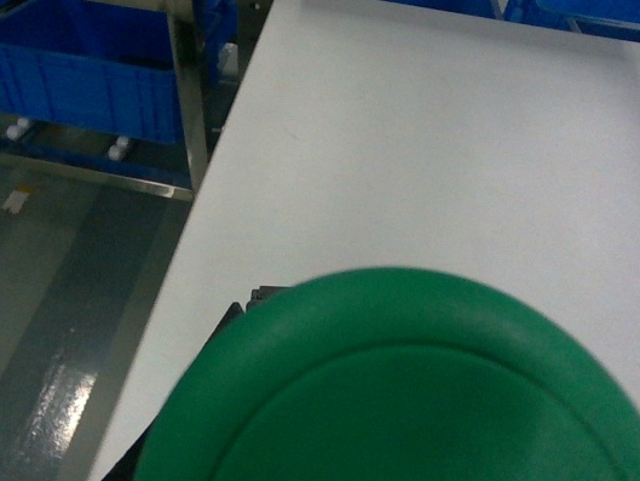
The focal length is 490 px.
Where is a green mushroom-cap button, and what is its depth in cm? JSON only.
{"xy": [410, 389], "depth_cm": 6.8}
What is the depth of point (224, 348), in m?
0.075
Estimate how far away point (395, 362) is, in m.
0.070
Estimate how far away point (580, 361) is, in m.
0.071
